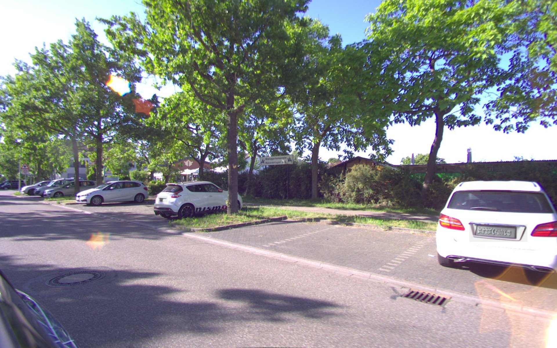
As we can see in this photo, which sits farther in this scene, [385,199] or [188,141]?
[188,141]

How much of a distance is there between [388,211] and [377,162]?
5.12m

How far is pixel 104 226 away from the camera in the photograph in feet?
34.7

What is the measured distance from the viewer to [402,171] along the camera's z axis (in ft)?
52.1

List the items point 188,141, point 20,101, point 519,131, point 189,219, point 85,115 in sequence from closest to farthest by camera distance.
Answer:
point 189,219
point 519,131
point 85,115
point 20,101
point 188,141

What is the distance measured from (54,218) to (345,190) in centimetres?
1413

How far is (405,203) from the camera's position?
13981mm

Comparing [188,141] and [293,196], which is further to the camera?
[188,141]

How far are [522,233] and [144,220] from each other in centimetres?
1178

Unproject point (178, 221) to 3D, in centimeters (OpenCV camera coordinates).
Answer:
(-349, 170, 1051)

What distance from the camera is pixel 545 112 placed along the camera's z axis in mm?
12838

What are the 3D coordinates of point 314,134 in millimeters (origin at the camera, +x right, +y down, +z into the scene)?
(2090, -1952, 15174)

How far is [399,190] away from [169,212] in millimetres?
10726

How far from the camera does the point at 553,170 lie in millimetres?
10952

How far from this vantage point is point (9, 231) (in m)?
8.76

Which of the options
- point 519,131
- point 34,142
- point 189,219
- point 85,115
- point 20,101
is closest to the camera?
point 189,219

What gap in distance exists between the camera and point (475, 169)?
40.9ft

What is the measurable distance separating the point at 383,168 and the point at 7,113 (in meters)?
24.4

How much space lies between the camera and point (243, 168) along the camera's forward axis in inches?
1107

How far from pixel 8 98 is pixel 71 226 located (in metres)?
19.8

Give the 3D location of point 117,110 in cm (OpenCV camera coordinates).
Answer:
(-1034, -401, 1904)

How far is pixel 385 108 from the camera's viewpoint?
11.7 m
